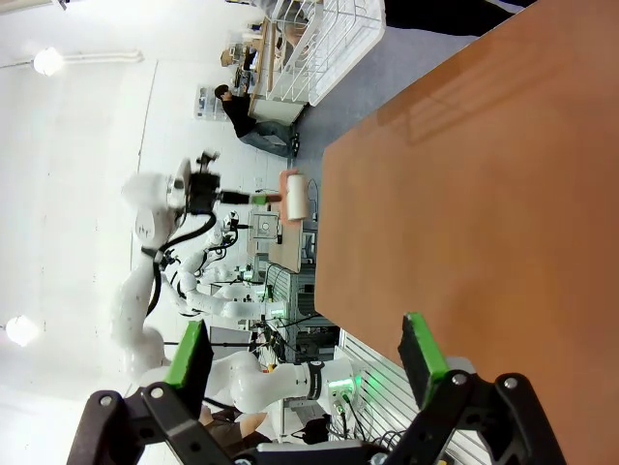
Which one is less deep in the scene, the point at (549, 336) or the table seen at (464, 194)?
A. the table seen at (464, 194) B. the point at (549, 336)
B. the point at (549, 336)
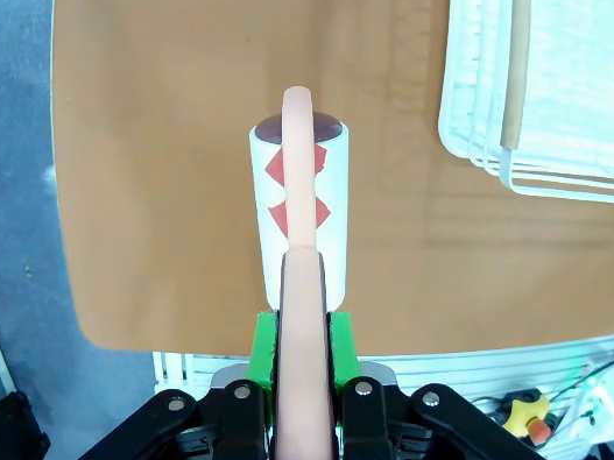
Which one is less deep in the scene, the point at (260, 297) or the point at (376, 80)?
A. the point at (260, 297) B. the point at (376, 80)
B. the point at (376, 80)
